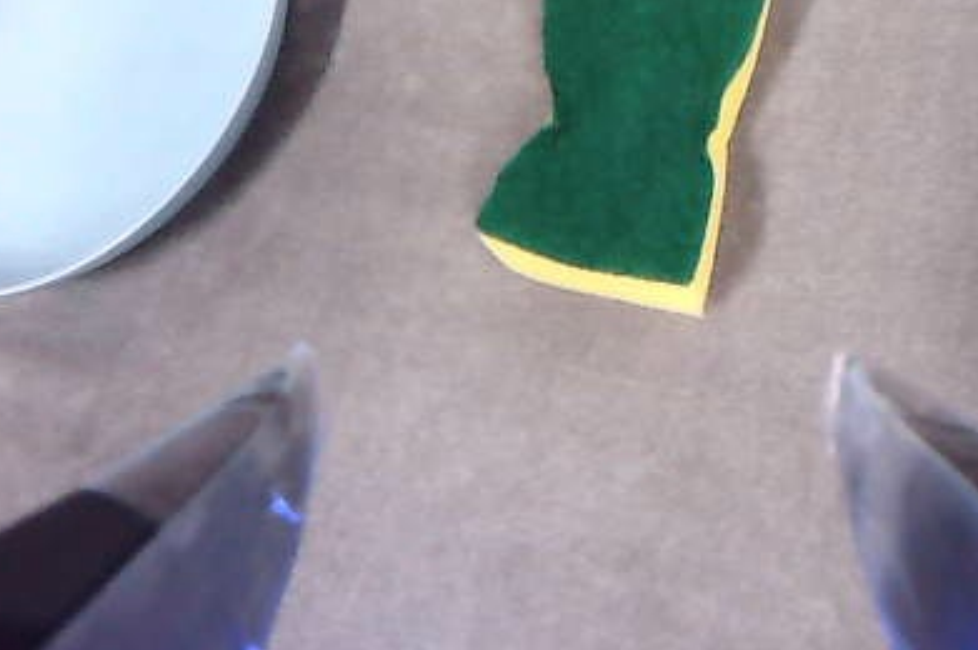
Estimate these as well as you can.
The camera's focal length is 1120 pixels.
Query: How distant is the sponge from the gripper fingertips?
(1) 17.8cm
(2) 10.8cm
(3) 6.6cm
Result: (1)
Query: Does the plate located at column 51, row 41 sit on the left-hand side of the gripper in this picture?
(1) Yes
(2) No
Result: (1)
Query: find the forward offset of the plate from the fingertips along the approach axis
(1) 29.8cm
(2) 20.0cm
Result: (1)
